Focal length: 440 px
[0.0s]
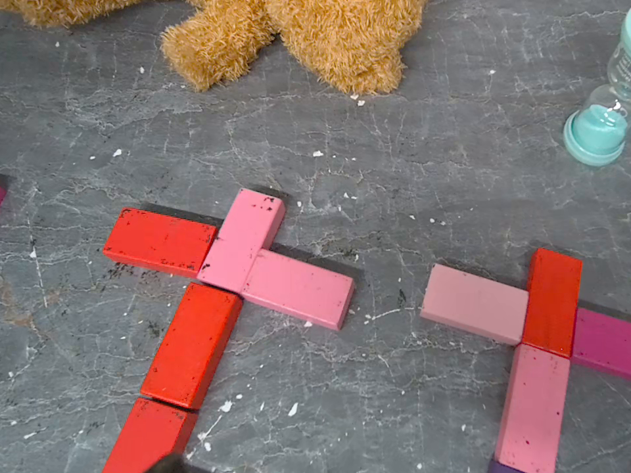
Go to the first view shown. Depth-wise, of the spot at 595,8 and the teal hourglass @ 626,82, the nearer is the teal hourglass @ 626,82.
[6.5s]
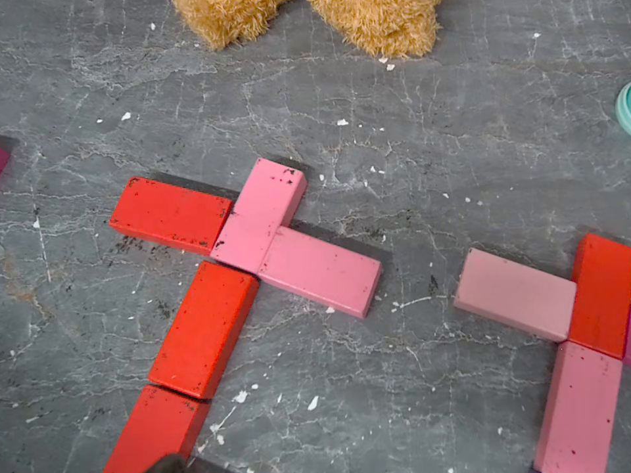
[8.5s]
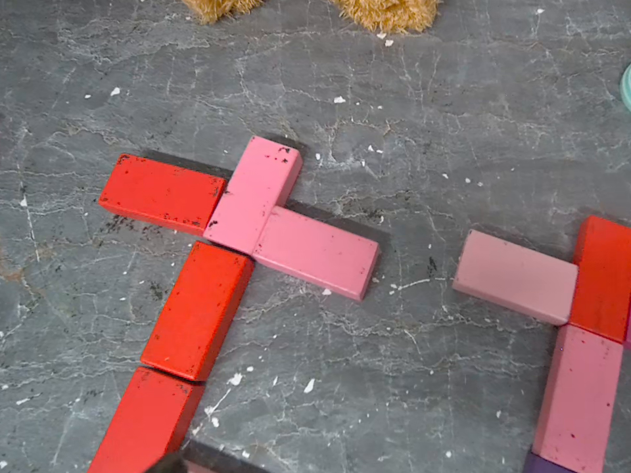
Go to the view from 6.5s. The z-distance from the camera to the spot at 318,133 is 28.6cm.
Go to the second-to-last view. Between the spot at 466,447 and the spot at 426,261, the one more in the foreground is the spot at 466,447.
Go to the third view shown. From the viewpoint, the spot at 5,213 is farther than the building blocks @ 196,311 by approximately 5.3cm.
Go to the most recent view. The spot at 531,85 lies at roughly 25.7cm from the camera.
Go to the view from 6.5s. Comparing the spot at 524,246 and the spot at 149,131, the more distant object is the spot at 149,131.
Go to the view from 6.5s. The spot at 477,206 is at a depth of 25.1cm.
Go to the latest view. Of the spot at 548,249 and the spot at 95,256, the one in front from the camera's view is the spot at 548,249.
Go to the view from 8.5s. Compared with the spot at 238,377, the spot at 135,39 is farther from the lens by 7.6cm.
